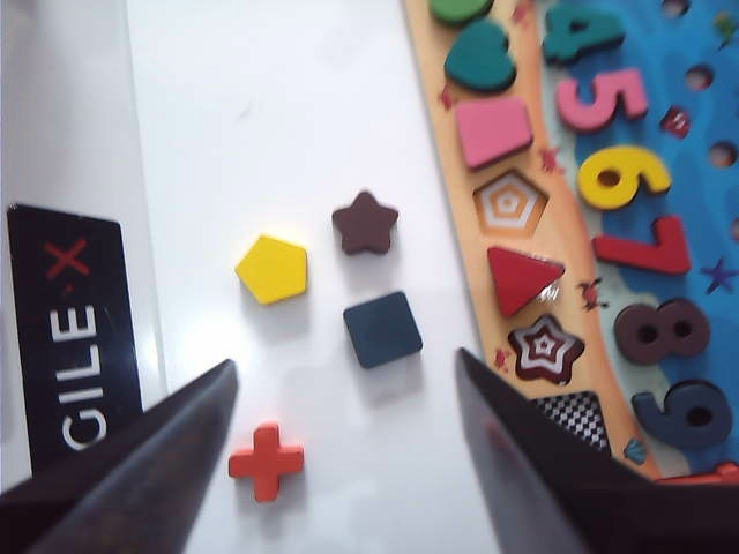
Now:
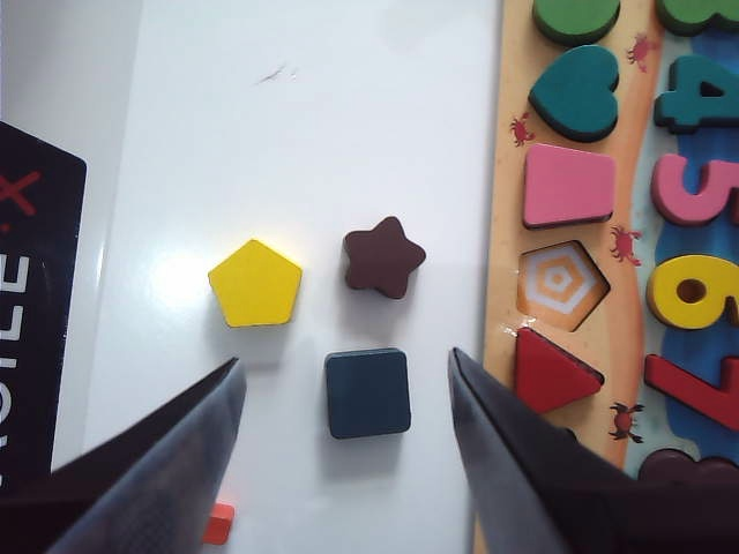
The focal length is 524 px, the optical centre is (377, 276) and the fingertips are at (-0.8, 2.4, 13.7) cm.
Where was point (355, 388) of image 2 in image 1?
[371, 328]
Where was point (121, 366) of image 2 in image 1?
[186, 358]
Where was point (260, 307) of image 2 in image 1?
[280, 284]
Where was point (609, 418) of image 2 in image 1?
[578, 296]
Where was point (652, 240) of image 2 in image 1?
[570, 150]
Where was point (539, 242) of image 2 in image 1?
[485, 179]
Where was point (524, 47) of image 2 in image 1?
[431, 38]
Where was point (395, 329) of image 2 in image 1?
[392, 275]
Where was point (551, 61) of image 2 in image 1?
[454, 41]
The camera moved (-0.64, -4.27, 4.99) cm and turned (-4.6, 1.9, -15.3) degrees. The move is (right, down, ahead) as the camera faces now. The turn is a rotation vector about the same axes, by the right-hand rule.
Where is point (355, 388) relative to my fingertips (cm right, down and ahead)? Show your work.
Match in image 1: (371, 328)
Lens distortion: small
Corrected for the turn = (371, 328) rotated by (4.6, -1.9, 15.3) degrees = (346, 281)
Parallax in y = 281 − 388 = -107 px
Pixels from centre = 281 − 276 = 5 px
Depth = (focal length × move down − pixels from centre × move ahead) ÷ parallax = (524 × (-4.27) − 5 × 4.99) ÷ (-107) = (-2237.48 − 24.95) ÷ (-107) = -2262.43 ÷ (-107) = 21.1 cm
Right of the camera = (x − centre x) × depth ÷ focal length = (355 − 377) × 21.1 ÷ 524 = -0.9 cm
Down from the camera = (y − centre y) × depth ÷ focal length = (388 − 276) × 21.1 ÷ 524 = 4.5 cm
From the fingertips = (right, down, depth) − fingertips = (-0.9, 4.5, 21.1) − (-0.8, 2.4, 13.7) = (-0.1, 2.1, 7.4) cm
Between the fingers? no
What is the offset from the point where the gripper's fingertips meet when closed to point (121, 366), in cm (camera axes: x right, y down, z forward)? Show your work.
Match in image 1: (186, 358)
Lens distortion: small
Corrected for the turn = (186, 358) rotated by (4.6, -1.9, 15.3) degrees = (158, 261)
Parallax in y = 261 − 366 = -105 px
Pixels from centre = 261 − 276 = -15 px
Depth = (focal length × move down − pixels from centre × move ahead) ÷ parallax = (524 × (-4.27) − (-15) × 4.99) ÷ (-105) = (-2237.48 − (-74.85)) ÷ (-105) = -2162.63 ÷ (-105) = 20.6 cm
Right of the camera = (x − centre x) × depth ÷ focal length = (121 − 377) × 20.6 ÷ 524 = -10.1 cm
Down from the camera = (y − centre y) × depth ÷ focal length = (366 − 276) × 20.6 ÷ 524 = 3.5 cm
From the fingertips = (right, down, depth) − fingertips = (-10.1, 3.5, 20.6) − (-0.8, 2.4, 13.7) = (-9.3, 1.1, 6.9) cm
Between the fingers? no
